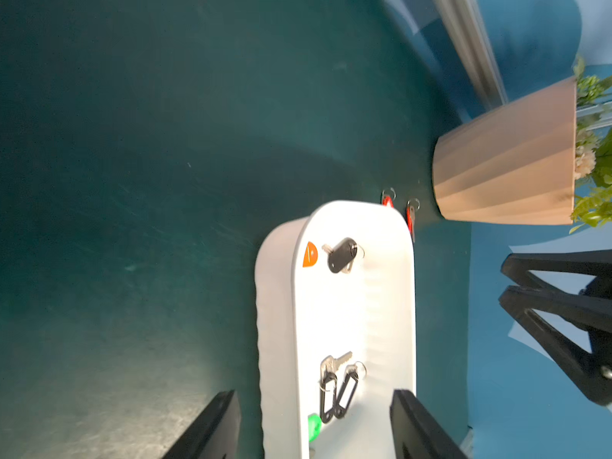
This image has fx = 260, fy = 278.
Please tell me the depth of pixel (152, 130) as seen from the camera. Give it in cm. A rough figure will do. approximately 16 centimetres
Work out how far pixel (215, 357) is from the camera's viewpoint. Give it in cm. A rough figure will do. approximately 18 centimetres
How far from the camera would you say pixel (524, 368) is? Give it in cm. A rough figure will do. approximately 54 centimetres
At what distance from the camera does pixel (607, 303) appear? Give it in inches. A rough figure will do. approximately 5 inches
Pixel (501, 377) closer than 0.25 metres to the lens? nope
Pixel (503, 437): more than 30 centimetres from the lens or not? yep
